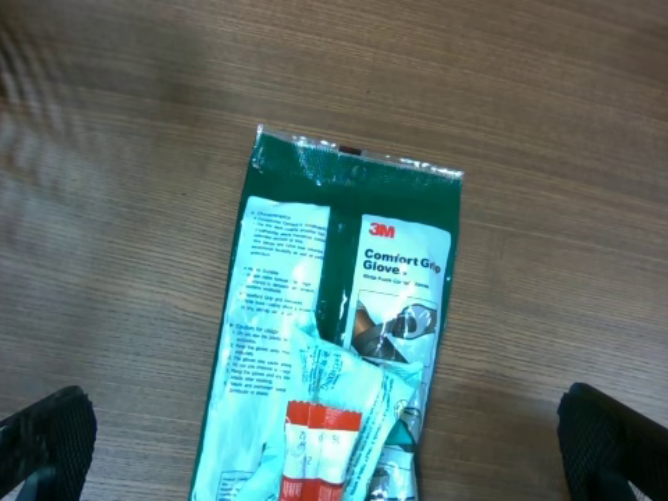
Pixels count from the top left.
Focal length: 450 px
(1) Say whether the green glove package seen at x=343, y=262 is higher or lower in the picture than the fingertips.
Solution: higher
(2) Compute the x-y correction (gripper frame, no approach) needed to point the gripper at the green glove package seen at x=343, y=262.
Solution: 7 millimeters right, 53 millimeters down
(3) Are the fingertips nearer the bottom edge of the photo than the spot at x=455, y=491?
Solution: no
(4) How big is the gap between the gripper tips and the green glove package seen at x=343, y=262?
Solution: 177 millimeters
